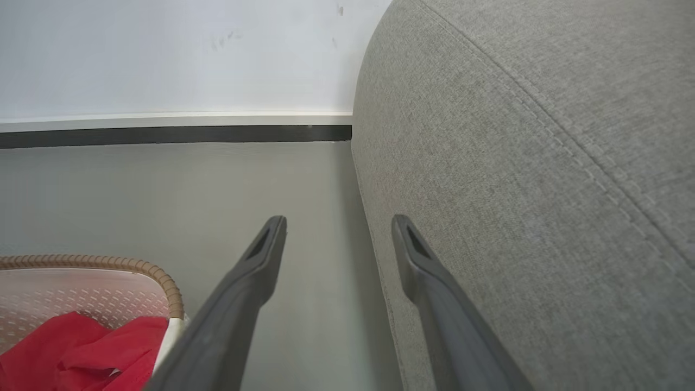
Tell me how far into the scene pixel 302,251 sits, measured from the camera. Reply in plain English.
The range from the camera to pixel 302,251 is 416 mm.
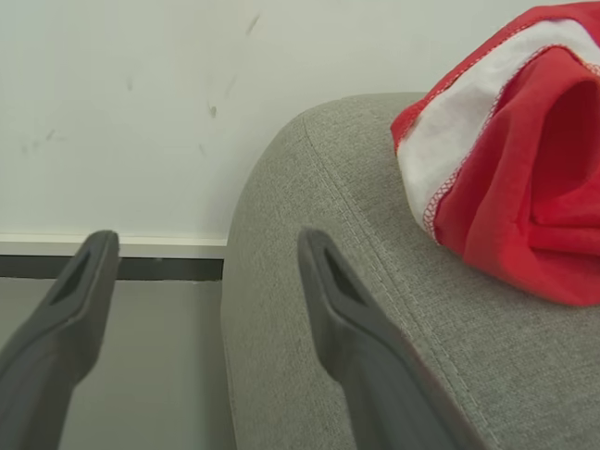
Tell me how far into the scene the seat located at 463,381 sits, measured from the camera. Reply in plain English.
The range from the camera to the seat located at 463,381 is 163 mm.
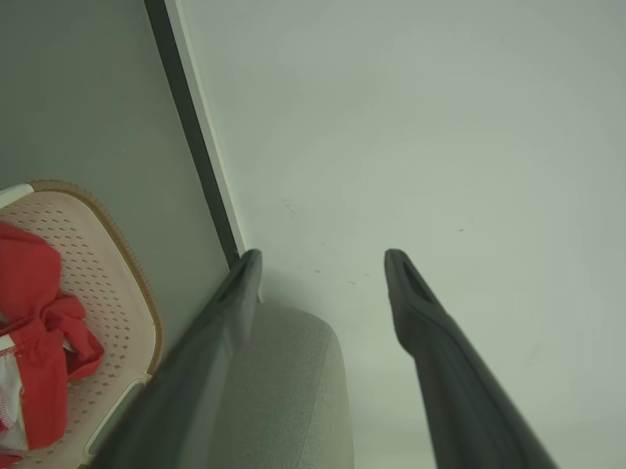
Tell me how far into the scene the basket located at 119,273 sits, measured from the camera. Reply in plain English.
The range from the camera to the basket located at 119,273 is 405 mm.
